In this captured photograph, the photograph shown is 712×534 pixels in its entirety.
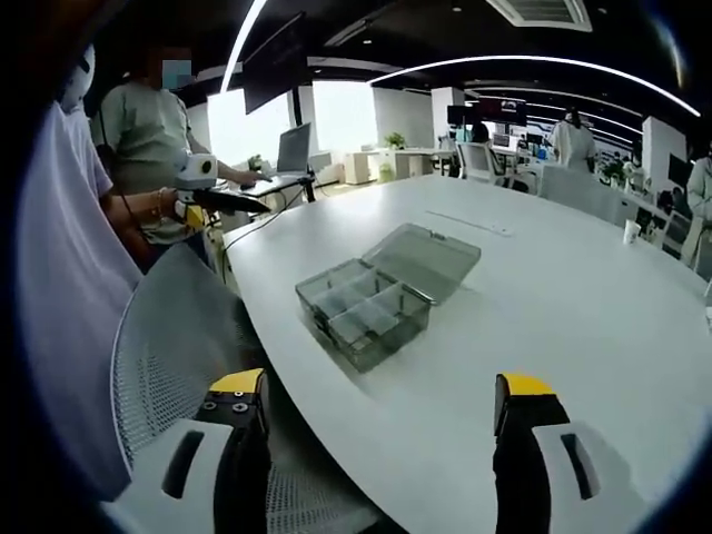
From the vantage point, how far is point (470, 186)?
104.3 cm

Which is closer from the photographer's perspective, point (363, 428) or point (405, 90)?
point (363, 428)

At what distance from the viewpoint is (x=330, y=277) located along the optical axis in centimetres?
36.0

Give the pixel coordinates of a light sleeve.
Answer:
(57,278)

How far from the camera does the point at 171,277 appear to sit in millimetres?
245

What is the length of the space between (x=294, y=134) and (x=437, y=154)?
3305mm

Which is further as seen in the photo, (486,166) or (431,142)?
(431,142)

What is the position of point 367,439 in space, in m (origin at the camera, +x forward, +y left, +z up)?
(0.179, 0.005, -0.160)

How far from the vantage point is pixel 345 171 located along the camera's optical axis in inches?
185.33

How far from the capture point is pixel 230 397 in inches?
2.92

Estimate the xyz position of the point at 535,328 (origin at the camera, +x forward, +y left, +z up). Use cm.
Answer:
(26.8, -23.1, -8.3)

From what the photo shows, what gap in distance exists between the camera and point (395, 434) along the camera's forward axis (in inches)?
7.17

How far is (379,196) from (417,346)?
76.3 centimetres

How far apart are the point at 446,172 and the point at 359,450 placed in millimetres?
4522

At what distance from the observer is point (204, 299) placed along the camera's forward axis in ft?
0.952

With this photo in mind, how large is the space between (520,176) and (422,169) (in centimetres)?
230.5

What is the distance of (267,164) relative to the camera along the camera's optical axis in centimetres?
262.7

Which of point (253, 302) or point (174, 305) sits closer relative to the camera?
point (174, 305)
